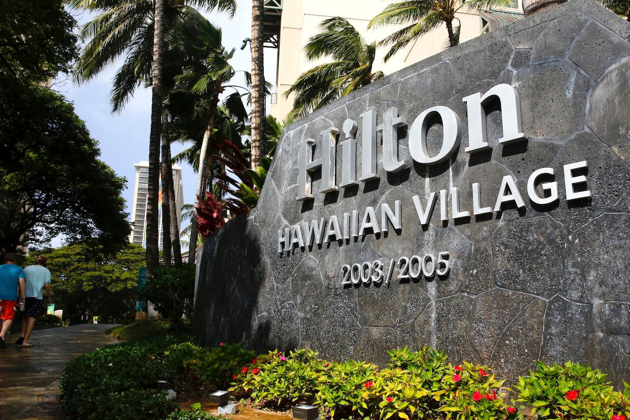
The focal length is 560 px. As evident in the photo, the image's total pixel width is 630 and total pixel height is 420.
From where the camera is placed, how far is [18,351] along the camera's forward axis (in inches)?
399

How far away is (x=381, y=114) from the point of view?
20.1 ft

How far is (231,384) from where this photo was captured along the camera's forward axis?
5.80m

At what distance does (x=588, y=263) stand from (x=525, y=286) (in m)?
0.53

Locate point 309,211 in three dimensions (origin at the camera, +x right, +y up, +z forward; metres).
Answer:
(-0.06, -0.01, 6.93)

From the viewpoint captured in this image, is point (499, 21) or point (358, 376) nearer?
point (358, 376)

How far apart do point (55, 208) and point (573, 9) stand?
23522 mm

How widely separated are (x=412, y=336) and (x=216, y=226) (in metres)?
6.24

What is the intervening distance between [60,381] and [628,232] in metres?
5.58

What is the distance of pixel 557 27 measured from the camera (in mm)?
4605

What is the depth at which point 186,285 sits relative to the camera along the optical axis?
11.5m

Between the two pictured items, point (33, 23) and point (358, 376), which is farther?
point (33, 23)

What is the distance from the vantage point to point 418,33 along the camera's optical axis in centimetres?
2168

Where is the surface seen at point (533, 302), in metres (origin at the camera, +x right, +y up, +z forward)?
(1.70, -0.72, 4.28)

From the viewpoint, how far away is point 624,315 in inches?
149

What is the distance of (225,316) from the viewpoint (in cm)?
853

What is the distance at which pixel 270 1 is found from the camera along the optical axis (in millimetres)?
33773

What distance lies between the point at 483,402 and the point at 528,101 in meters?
2.51

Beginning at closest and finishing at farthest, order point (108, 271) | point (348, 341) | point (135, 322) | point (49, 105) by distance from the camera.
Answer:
point (348, 341) → point (135, 322) → point (49, 105) → point (108, 271)

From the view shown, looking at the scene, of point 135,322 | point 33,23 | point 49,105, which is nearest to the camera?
point 33,23

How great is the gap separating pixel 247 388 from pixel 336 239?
6.24 feet

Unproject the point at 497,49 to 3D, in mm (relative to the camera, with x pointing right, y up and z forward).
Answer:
(1653, 1457, 5023)
